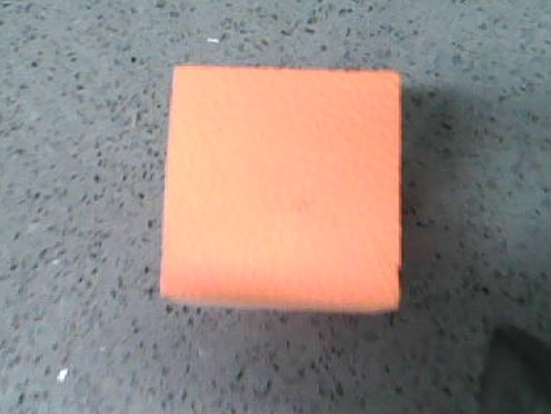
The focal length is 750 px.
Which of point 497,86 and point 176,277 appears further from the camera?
point 497,86

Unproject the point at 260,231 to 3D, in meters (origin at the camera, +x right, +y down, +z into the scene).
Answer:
(-0.003, 0.006, 0.174)

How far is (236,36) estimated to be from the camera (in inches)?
10.08

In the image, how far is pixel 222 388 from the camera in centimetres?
23.4

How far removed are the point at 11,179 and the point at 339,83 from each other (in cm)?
12.2

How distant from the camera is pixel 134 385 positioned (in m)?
0.23

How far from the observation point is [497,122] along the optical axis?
0.822 feet

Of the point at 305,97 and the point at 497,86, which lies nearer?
the point at 305,97

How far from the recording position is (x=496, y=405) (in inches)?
4.45

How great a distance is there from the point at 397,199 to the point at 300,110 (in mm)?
31

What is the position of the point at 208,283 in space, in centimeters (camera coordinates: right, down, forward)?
(-1.5, 1.8, 17.2)

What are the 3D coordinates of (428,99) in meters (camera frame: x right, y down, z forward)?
(0.050, -0.036, 0.252)

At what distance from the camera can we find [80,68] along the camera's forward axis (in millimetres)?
254

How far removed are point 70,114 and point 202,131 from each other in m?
0.09

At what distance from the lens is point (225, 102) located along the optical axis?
0.596 feet

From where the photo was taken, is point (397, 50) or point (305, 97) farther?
point (397, 50)

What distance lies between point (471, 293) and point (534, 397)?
142 millimetres

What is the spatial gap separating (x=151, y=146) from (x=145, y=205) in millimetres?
20

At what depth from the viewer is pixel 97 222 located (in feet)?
0.80

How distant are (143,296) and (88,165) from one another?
4.8 centimetres

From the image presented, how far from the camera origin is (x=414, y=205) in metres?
0.24

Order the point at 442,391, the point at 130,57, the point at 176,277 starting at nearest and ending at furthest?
the point at 176,277 < the point at 442,391 < the point at 130,57

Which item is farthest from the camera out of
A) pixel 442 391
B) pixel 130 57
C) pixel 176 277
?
pixel 130 57
